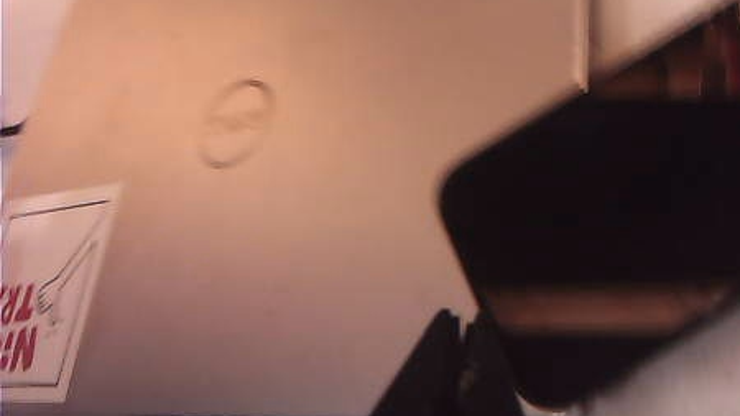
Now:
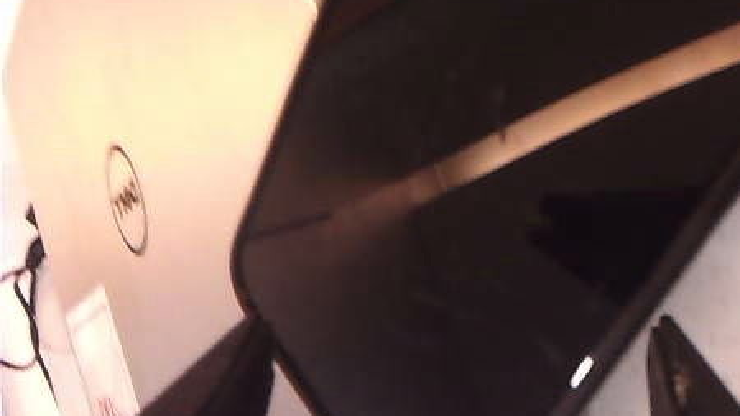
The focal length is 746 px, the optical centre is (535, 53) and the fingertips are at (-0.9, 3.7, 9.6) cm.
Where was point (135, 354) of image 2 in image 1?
[128, 251]
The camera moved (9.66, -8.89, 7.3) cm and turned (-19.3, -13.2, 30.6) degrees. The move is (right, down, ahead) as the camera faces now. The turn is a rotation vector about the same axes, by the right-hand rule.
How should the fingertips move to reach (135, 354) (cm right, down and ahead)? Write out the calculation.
Same point in image 1: (128, 251)
Lens distortion: small
Without the rotation = (128, 251) rotated by (19.3, 13.2, -30.6) degrees = (413, 113)
Disparity in x = 413 - 135 = 278 px
Pixels from centre = 413 - 535 = -122 px
Depth = (focal length × move right - pixels from centre × move ahead) / disparity = (746 × 9.66 - (-122) × 7.3) / 278 = (7206.36 - (-890.6)) / 278 = 8096.96 / 278 = 29.1 cm
Right of the camera = (x - centre x) × depth / focal length = (135 - 535) × 29.1 / 746 = -15.6 cm
Down from the camera = (y - centre y) × depth / focal length = (354 - 53) × 29.1 / 746 = 11.7 cm
From the fingertips = (right, down, depth) - fingertips = (-15.6, 11.7, 29.1) - (-0.9, 3.7, 9.6) = (-14.7, 8.0, 19.5) cm
Between the fingers? no
